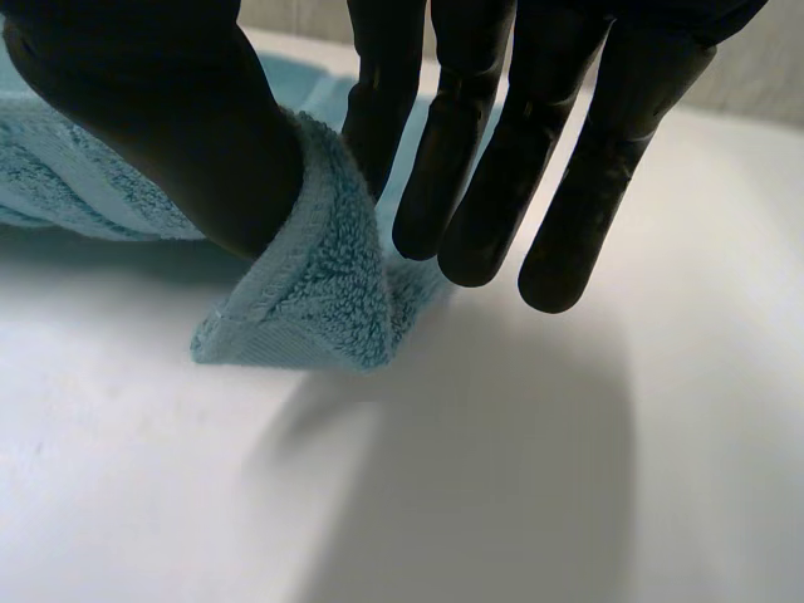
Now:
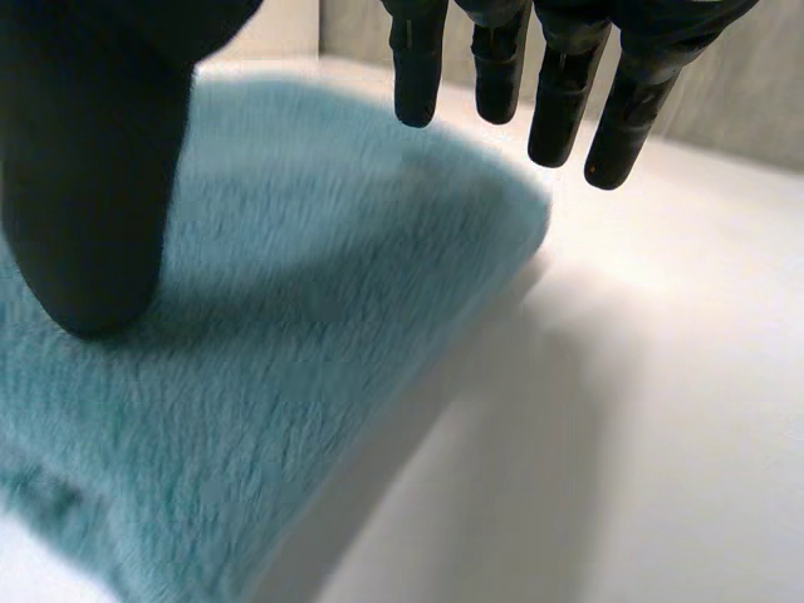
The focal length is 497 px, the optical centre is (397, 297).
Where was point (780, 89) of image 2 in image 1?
out of view
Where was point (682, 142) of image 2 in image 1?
[308, 36]
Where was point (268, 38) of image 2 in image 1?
out of view
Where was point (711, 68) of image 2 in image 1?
out of view
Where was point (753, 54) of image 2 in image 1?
out of view
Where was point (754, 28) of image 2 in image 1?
out of view
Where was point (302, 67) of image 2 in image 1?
out of view
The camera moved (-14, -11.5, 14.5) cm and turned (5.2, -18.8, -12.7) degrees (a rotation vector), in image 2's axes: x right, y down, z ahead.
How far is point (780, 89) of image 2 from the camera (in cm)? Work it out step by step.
Match in image 1: out of view, so can't triangulate
Depth ≈ 47.6 cm
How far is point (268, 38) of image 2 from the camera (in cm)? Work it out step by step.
Match in image 1: out of view, so can't triangulate
Depth ≈ 75.3 cm
